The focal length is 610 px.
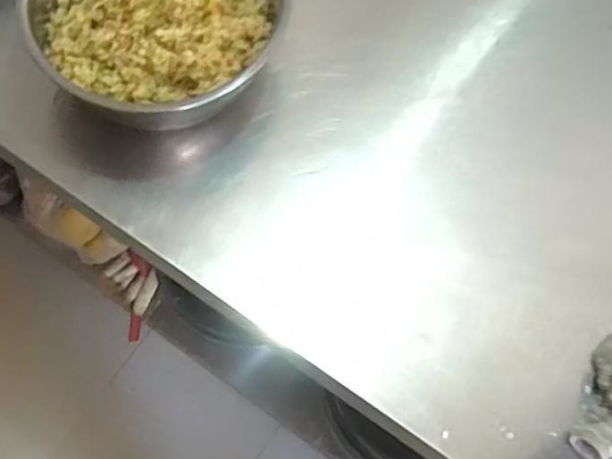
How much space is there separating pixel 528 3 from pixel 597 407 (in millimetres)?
670

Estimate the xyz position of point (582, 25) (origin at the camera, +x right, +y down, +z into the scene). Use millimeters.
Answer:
(407, -303, 1047)

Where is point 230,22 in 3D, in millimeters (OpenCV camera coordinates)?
(-85, -218, 670)

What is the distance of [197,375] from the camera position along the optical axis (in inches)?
53.12

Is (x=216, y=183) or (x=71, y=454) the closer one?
(x=216, y=183)

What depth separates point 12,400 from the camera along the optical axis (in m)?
1.33

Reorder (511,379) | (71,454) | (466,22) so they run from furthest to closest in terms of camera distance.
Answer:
(71,454)
(466,22)
(511,379)

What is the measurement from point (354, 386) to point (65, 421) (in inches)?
37.72

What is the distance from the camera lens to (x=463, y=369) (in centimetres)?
64.5

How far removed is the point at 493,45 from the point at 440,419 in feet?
2.29

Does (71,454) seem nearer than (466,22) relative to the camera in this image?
No

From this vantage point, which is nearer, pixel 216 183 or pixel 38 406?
pixel 216 183

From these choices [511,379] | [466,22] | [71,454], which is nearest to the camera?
[511,379]

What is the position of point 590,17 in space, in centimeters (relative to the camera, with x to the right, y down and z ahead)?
(41.3, -31.2, 103.7)

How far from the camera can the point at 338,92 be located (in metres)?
1.14

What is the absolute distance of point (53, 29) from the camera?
66.2cm

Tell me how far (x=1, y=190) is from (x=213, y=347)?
56.1cm

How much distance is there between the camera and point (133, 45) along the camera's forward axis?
63.2cm

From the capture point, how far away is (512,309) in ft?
2.22

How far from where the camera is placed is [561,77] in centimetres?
110.3

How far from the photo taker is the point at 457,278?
27.68 inches

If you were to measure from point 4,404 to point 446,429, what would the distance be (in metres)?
1.14

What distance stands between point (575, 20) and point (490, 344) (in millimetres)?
619
